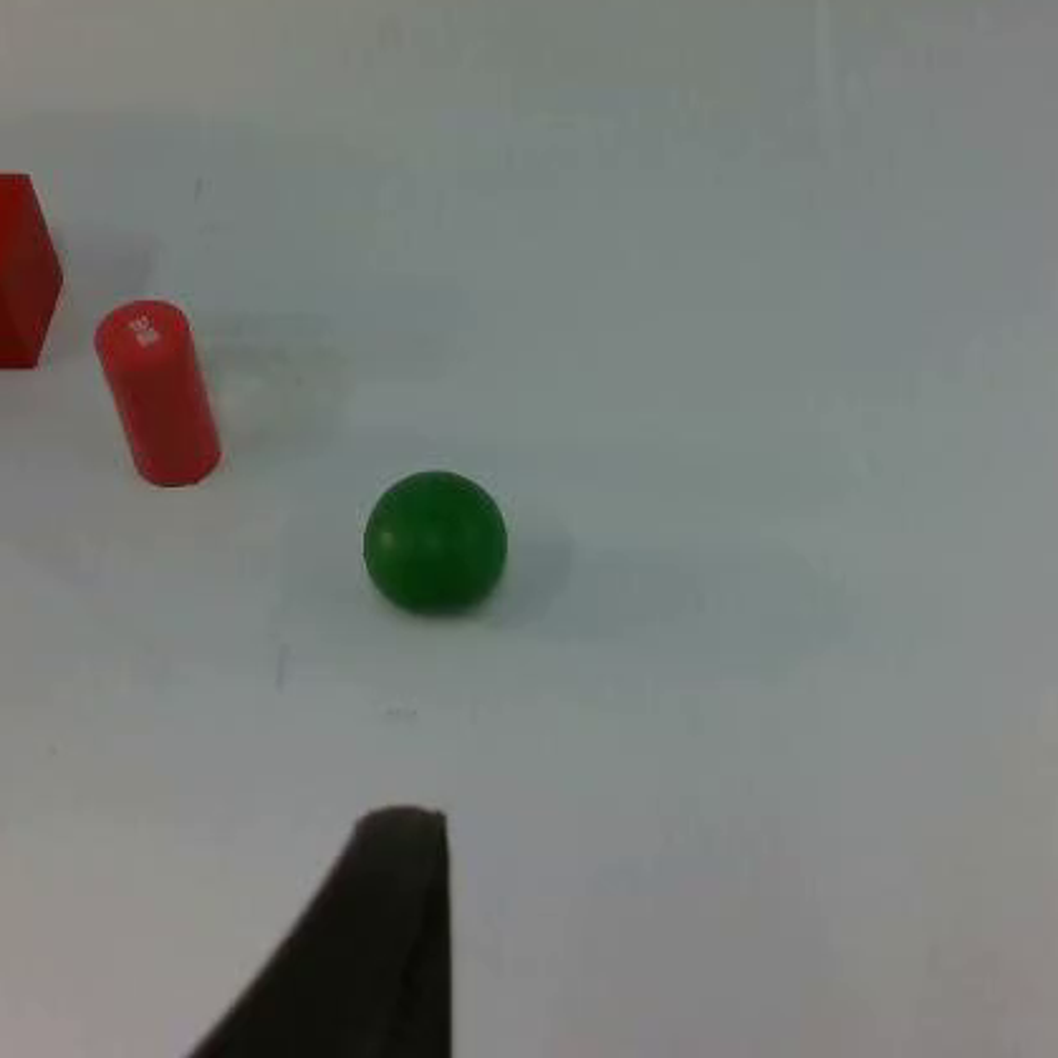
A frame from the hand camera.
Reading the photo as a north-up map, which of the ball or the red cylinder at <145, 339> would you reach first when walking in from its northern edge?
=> The red cylinder
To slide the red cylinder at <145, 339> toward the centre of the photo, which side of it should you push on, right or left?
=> Left
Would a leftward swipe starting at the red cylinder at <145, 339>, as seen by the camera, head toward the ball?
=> No
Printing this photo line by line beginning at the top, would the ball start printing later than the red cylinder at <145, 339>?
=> Yes
